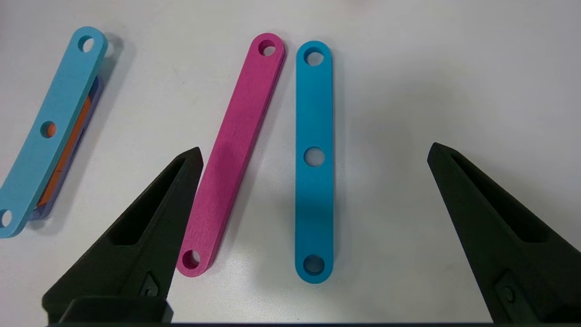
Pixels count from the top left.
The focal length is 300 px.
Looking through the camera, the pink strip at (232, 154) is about 14.6 cm away.
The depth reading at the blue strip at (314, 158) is 14.8 cm.
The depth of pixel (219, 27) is 16.3 cm.
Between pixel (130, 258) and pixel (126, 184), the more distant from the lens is pixel (126, 184).
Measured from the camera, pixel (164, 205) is 9.0 cm away.
